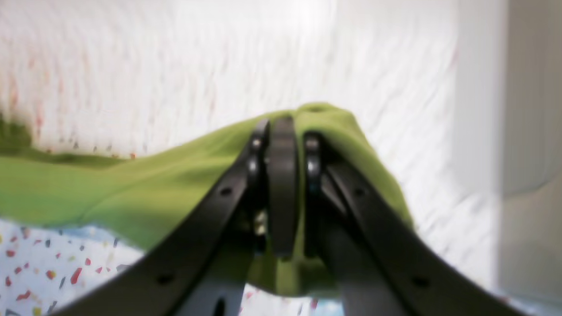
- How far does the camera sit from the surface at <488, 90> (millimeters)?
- That's 385 millimeters.
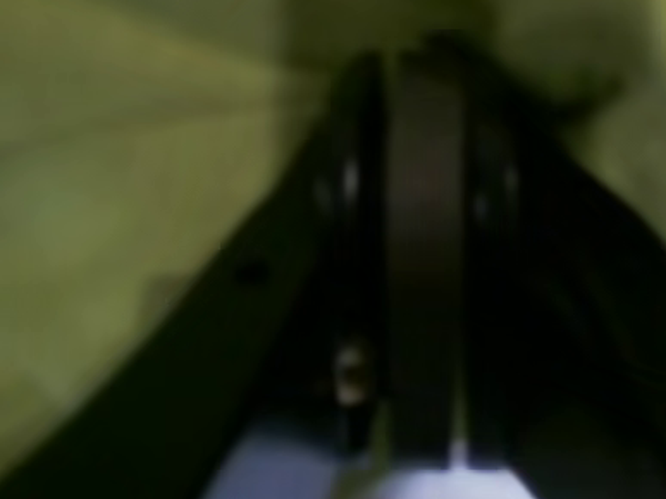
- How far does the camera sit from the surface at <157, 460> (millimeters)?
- That's 66 millimeters.
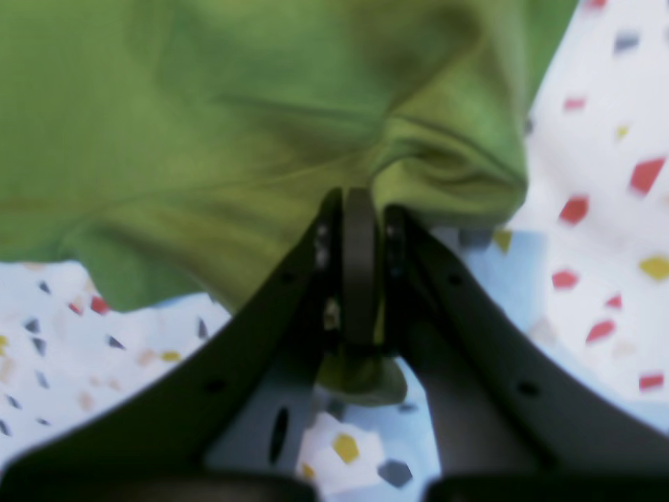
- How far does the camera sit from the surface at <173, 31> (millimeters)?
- That's 137 millimeters.
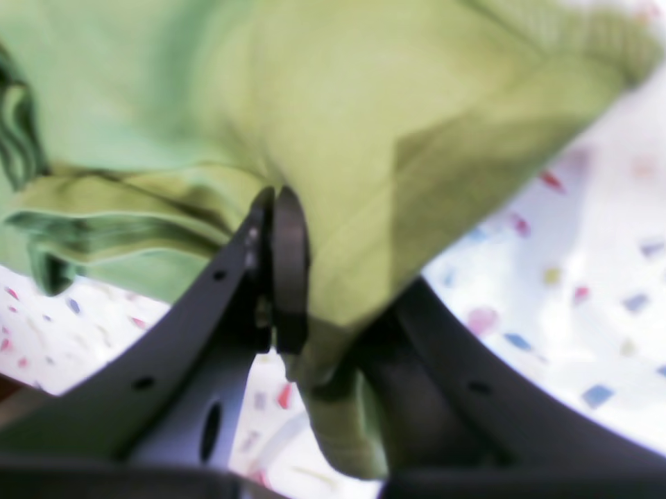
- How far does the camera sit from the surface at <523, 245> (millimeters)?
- That's 133 millimeters.
